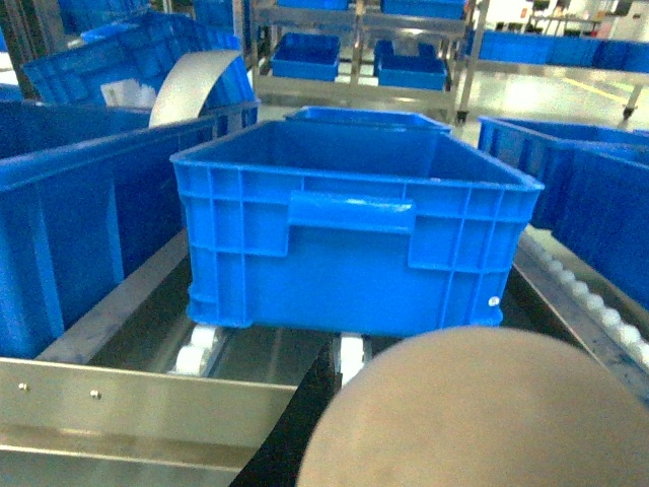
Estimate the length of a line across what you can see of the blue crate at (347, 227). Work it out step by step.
Actual span: about 29.3 cm
Edges: (186, 219), (517, 237)
Span in pixels = sqrt((517 - 186)^2 + (237 - 219)^2) = 331 px
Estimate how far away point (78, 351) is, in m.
0.34
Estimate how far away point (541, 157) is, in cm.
74.5
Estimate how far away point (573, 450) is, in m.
0.07
